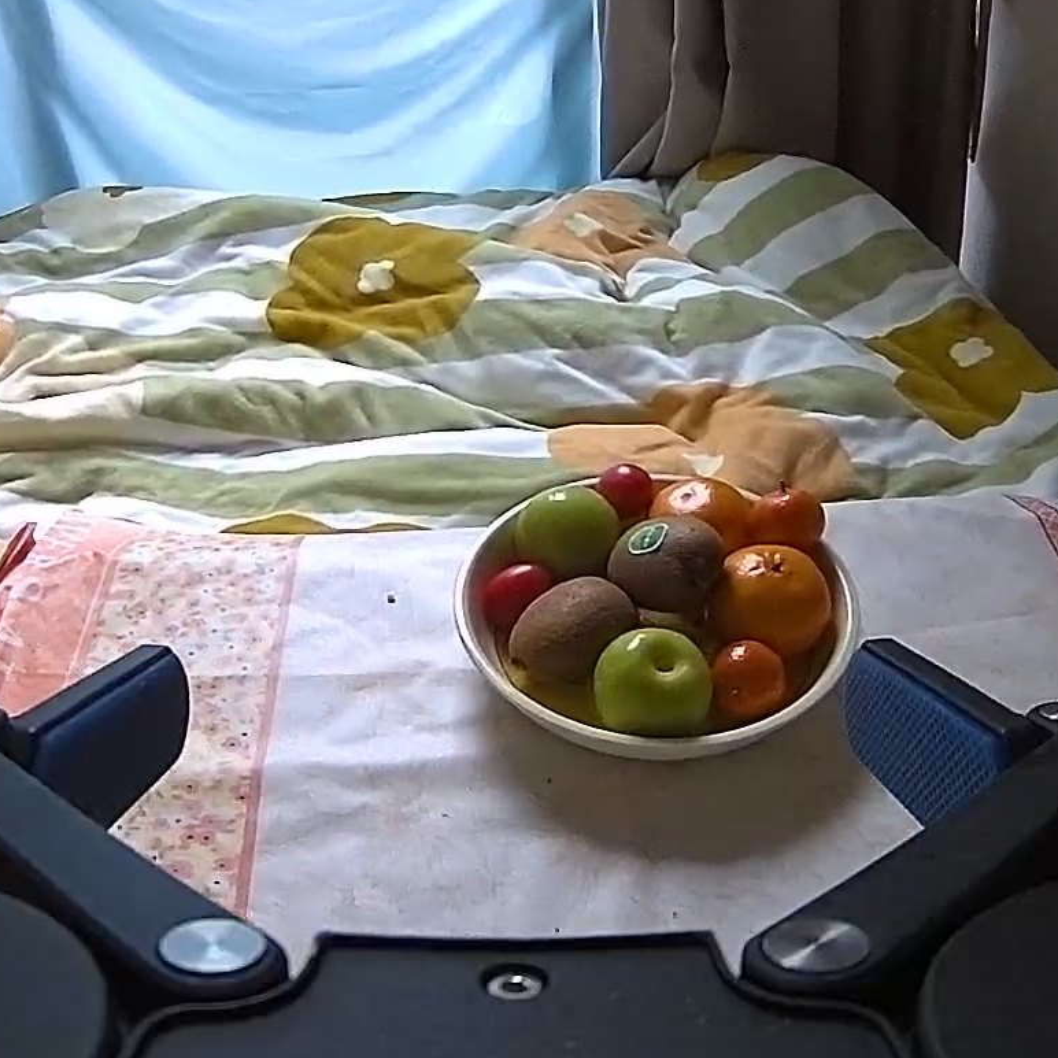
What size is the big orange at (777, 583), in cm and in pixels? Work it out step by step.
Physical size ≈ 4.7 cm
Edge pixels: (761, 641), (788, 548)
Size in the image = √((788 - 761)² + (641 - 548)²) = 97 px
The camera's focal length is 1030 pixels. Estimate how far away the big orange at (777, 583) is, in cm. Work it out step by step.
Distance = focal length × physical size / size in the image = 1030 × 4.7 / 97 = 49.9 cm
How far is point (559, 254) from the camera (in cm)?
130.5
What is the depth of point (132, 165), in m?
1.67
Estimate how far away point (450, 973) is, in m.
0.06
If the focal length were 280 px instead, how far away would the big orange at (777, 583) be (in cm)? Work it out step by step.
Distance = focal length × physical size / size in the image = 280 × 4.7 / 97 = 13.6 cm
